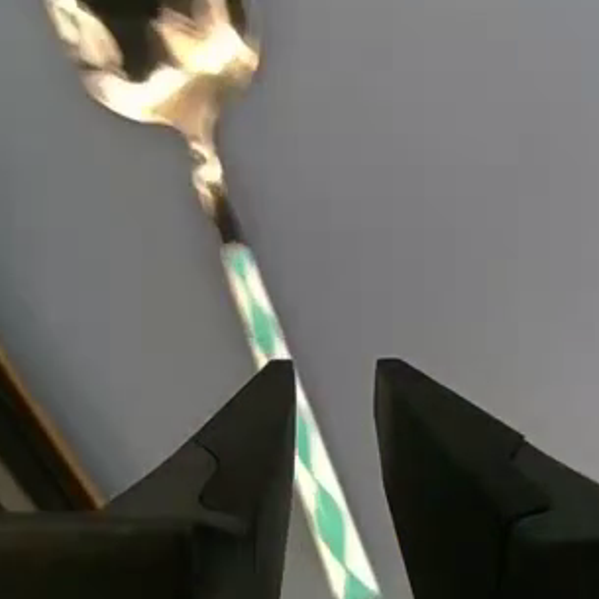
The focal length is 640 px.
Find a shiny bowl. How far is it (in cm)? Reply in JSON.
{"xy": [144, 12], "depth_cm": 11.9}
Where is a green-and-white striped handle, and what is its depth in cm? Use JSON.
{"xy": [264, 330], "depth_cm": 14.5}
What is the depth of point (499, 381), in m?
0.150
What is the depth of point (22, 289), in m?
0.140
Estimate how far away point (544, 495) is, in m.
0.062
